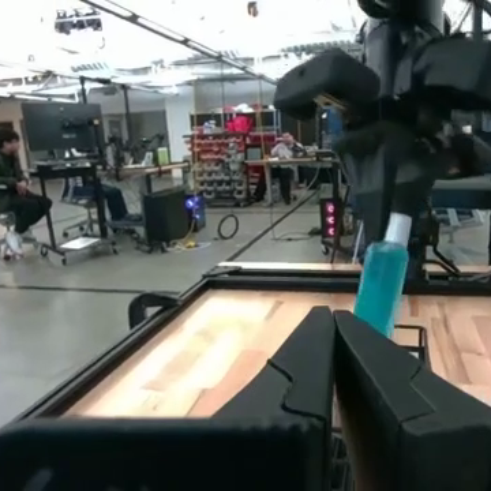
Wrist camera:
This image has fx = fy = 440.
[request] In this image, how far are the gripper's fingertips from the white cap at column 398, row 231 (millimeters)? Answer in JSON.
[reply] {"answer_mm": 206}
